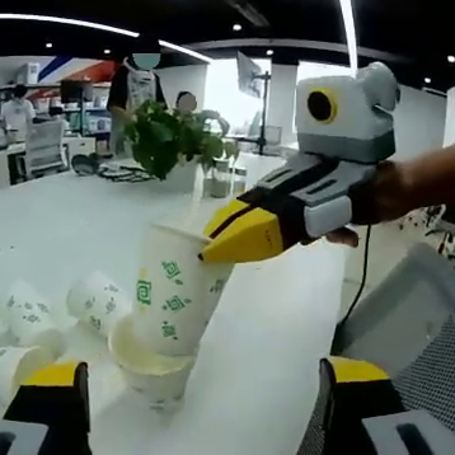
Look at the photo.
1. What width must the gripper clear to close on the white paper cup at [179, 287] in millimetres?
About 55 mm
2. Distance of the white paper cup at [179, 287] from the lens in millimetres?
About 168 mm
